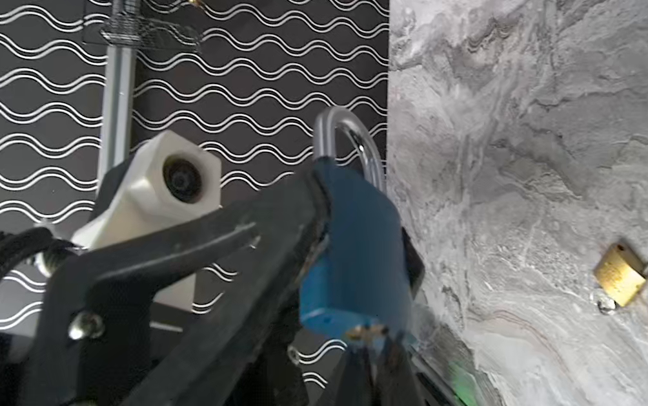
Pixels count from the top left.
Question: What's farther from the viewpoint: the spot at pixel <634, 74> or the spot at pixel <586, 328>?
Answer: The spot at pixel <586, 328>

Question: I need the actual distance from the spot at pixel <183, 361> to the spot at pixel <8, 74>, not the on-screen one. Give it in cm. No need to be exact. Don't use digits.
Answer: Sixty-seven centimetres

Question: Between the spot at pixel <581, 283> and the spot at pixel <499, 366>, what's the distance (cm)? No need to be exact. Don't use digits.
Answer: Thirteen centimetres

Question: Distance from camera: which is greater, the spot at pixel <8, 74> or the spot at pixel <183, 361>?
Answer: The spot at pixel <8, 74>

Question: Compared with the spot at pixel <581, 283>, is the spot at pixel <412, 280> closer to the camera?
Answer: Yes

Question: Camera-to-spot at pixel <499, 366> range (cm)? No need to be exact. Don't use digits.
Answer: Thirty-eight centimetres

